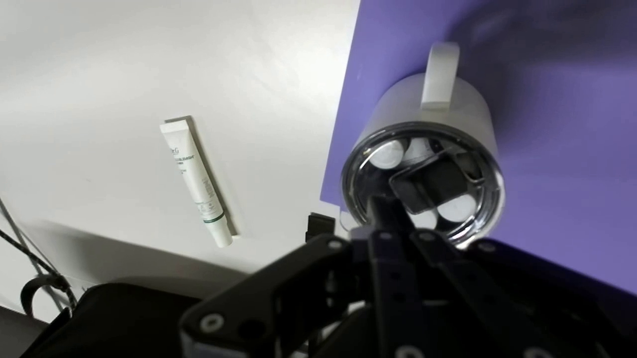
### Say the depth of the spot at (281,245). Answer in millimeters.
399

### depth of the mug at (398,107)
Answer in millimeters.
205

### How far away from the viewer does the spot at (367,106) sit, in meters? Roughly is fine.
0.28

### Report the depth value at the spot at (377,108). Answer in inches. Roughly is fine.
9

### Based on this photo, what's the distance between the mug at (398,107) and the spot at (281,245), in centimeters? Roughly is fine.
24

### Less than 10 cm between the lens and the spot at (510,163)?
no

